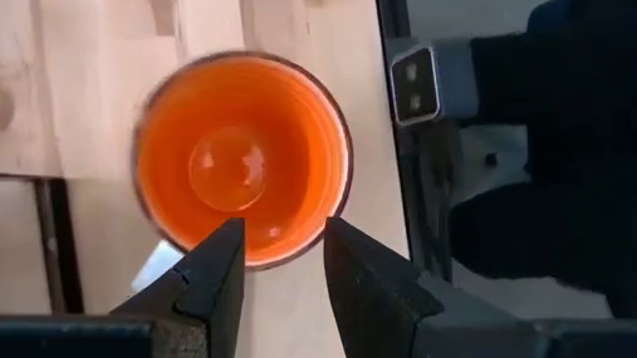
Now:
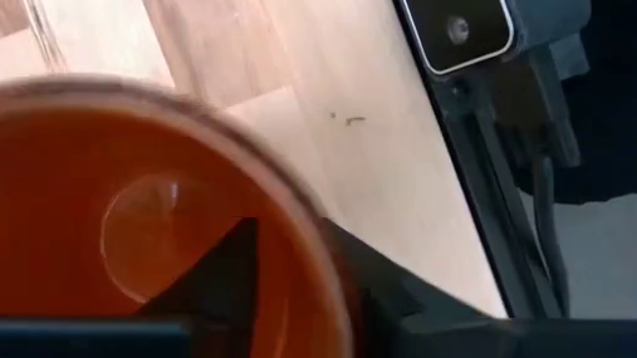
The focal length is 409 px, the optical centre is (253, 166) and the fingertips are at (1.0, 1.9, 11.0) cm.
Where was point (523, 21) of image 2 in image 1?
[444, 105]
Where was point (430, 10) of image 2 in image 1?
[404, 89]
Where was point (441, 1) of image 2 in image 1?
[410, 85]
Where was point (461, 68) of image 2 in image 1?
[413, 124]
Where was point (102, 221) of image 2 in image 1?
[195, 147]
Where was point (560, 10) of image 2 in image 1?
[462, 102]
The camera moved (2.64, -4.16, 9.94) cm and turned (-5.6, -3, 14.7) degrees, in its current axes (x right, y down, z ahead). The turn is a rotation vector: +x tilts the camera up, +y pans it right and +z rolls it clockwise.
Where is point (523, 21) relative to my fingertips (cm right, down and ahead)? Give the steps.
Match in image 1: (444, 105)
Lens distortion: small
With the camera's turn undone = (444, 105) rotated by (5.6, 3, -14.7) degrees = (448, 9)
Parallax in x = 448 - 523 = -75 px
Pixels from centre = 448 - 253 = 195 px
Depth = (focal length * move right - pixels from centre * move ahead) / parallax = (409 * 2.64 - 195 * 9.94) / (-75) = (1079.76 - 1938.3) / (-75) = -858.54 / (-75) = 11.4 cm
Right of the camera = (x - centre x) * depth / focal length = (523 - 253) * 11.4 / 409 = 7.5 cm
Down from the camera = (y - centre y) * depth / focal length = (21 - 166) * 11.4 / 409 = -4.0 cm
Offset = (right, down, depth) - fingertips = (7.5, -4.0, 11.4) - (1.0, 1.9, 11.0) = (6.5, -5.9, 0.4) cm
Would closing now pinch that exact spot? no
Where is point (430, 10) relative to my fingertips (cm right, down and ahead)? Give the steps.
Match in image 1: (404, 89)
Lens distortion: small
With the camera's turn undone = (404, 89) rotated by (5.6, 3, -14.7) degrees = (402, 4)
Parallax in x = 402 - 430 = -28 px
Pixels from centre = 402 - 253 = 149 px
Depth = (focal length * move right - pixels from centre * move ahead) / parallax = (409 * 2.64 - 149 * 9.94) / (-28) = (1079.76 - 1481.06) / (-28) = -401.3 / (-28) = 14.3 cm
Right of the camera = (x - centre x) * depth / focal length = (430 - 253) * 14.3 / 409 = 6.2 cm
Down from the camera = (y - centre y) * depth / focal length = (10 - 166) * 14.3 / 409 = -5.5 cm
Offset = (right, down, depth) - fingertips = (6.2, -5.5, 14.3) - (1.0, 1.9, 11.0) = (5.2, -7.4, 3.3) cm
Would closing now pinch that exact spot? no
